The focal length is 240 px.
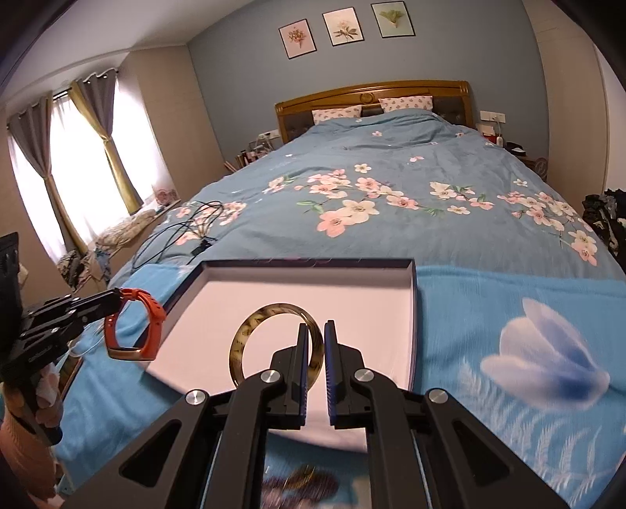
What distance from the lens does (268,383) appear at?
0.236 feet

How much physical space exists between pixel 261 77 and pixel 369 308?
260.6 centimetres

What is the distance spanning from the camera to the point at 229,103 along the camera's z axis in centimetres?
209.2

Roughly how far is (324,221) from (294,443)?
43.1 cm

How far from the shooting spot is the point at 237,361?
0.446 feet

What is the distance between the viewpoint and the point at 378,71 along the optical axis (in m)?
1.47

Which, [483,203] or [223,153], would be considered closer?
[483,203]

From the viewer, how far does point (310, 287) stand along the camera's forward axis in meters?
0.28

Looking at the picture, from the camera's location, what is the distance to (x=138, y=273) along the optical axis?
0.45 meters

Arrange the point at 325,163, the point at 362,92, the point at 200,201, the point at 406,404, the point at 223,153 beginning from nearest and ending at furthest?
the point at 406,404 → the point at 325,163 → the point at 200,201 → the point at 362,92 → the point at 223,153

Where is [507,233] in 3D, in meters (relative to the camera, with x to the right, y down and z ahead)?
(0.414, -0.081, 0.387)

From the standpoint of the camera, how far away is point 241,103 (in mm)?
2056

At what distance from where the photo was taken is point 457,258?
361mm

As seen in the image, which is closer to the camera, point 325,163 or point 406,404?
point 406,404

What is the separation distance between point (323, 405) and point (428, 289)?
0.508 ft

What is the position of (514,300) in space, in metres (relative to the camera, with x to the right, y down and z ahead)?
(0.208, 0.031, 0.184)

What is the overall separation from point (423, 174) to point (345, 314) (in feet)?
2.42
